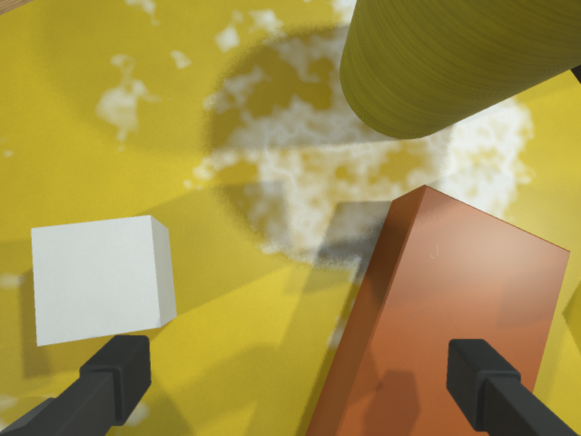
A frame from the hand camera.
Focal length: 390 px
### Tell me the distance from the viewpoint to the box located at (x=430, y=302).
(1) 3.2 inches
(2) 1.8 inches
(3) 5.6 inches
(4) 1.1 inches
3

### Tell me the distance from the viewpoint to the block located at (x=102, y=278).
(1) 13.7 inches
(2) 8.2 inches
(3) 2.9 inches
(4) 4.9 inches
4

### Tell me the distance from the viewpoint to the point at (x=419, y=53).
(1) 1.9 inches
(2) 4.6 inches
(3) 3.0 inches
2

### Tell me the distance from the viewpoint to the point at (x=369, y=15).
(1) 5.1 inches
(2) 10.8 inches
1

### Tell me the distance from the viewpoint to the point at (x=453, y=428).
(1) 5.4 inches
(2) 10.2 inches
1

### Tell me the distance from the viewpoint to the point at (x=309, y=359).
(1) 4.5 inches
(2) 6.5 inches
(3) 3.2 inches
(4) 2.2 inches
2

